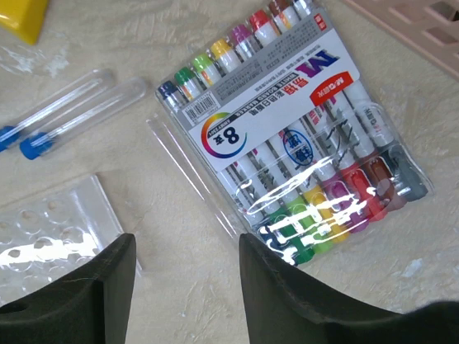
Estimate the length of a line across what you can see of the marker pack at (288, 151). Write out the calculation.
True size ≈ 14.1 cm
Endpoints: (217, 36), (343, 241)
Apparent size = √((343 − 217)² + (241 − 36)²) = 241 px
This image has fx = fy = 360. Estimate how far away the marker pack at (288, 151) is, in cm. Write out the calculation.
Distance = focal length × true size / apparent size = 360 × 14.1 / 241 = 21.1 cm
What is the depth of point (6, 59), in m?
0.209
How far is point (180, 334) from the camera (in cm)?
26.4
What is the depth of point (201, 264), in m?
0.245
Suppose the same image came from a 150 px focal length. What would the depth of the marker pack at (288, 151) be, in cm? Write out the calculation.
Distance = focal length × true size / apparent size = 150 × 14.1 / 241 = 8.8 cm
